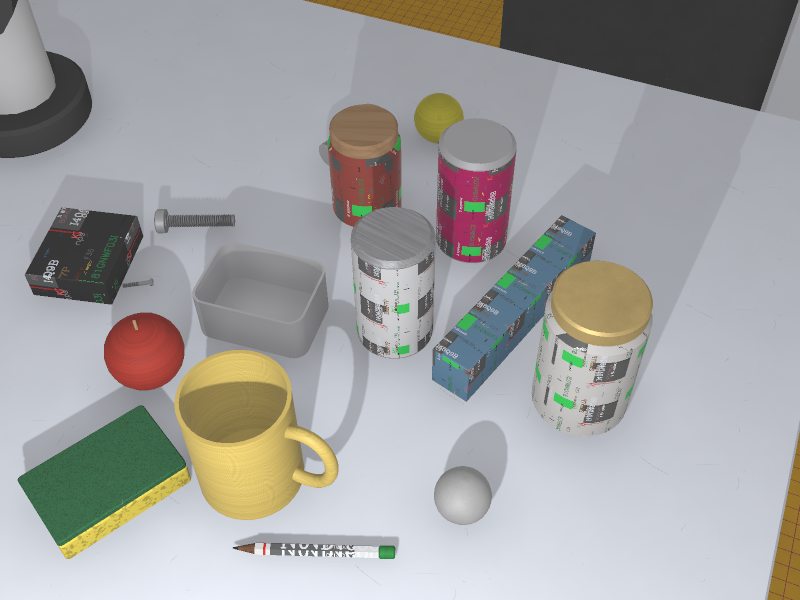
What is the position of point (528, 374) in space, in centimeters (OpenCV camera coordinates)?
(10.8, 6.2, 81.7)

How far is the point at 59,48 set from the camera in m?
1.114

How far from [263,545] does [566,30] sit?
72.42 inches

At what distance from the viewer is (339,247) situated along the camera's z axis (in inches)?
35.90

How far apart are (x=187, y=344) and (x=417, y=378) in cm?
20.1

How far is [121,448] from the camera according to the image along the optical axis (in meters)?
0.741

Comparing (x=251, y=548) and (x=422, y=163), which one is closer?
(x=251, y=548)

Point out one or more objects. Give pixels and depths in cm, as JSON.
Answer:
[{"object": "jar", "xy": [364, 162], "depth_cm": 85.9}, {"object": "pencil", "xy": [319, 550], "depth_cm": 70.8}]

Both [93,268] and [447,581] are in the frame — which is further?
[93,268]

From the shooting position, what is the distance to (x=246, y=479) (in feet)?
2.257

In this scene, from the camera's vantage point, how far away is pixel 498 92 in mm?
1057

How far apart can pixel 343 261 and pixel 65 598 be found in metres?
0.372

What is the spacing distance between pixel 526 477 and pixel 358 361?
174 mm

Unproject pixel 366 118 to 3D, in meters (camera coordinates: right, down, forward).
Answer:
(-0.030, -0.162, 0.871)

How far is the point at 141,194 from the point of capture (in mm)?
960

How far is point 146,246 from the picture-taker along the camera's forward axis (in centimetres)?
91.5

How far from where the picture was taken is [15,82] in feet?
3.156

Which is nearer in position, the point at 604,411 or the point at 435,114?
the point at 604,411
